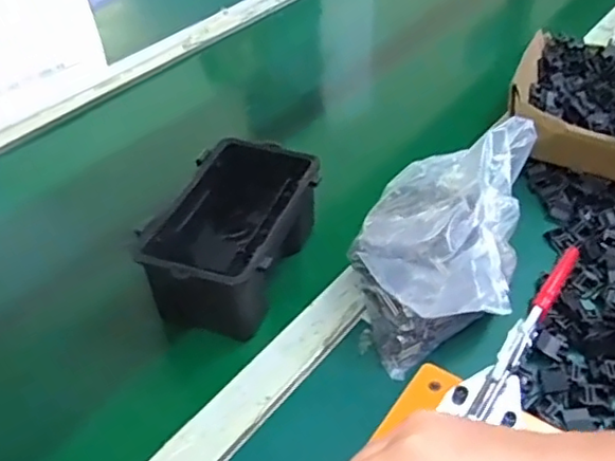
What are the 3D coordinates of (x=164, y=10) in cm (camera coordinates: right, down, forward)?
(-26.9, -43.1, 142.4)

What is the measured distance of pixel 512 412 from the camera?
15.47 inches

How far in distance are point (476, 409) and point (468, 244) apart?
0.129m

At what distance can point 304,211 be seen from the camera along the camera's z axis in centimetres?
60.4

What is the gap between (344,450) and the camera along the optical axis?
49.8 centimetres

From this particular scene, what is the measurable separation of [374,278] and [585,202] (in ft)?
0.887

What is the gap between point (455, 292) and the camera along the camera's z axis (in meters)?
0.468

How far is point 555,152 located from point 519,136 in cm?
18.9

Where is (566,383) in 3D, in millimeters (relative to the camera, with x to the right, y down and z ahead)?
(210, 123, 503)

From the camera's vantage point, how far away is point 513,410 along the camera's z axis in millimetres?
396

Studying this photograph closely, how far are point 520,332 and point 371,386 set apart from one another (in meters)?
0.156

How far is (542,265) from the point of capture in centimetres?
64.7

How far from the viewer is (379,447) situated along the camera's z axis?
267 mm

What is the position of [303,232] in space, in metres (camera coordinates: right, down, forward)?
(0.001, 0.004, 0.629)

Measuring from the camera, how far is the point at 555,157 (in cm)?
68.3

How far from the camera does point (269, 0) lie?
1.009 metres
